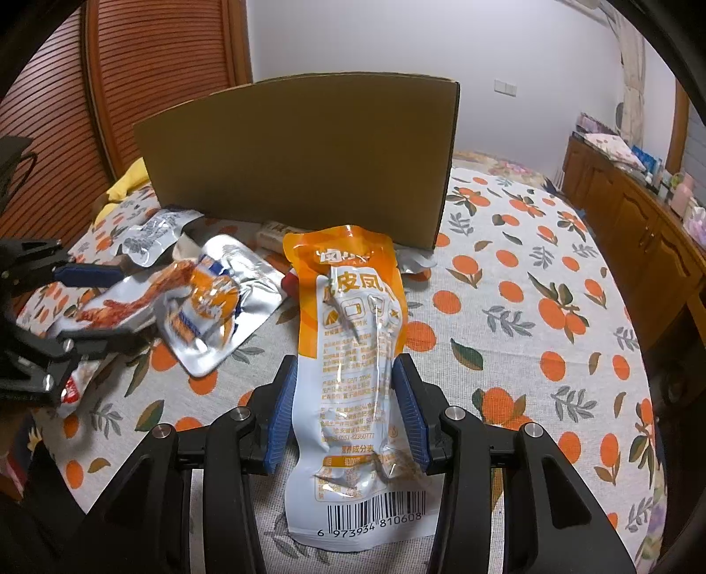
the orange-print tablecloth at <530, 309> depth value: 15 cm
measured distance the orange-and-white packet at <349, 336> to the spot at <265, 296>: 7 cm
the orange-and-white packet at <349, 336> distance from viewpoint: 12 cm
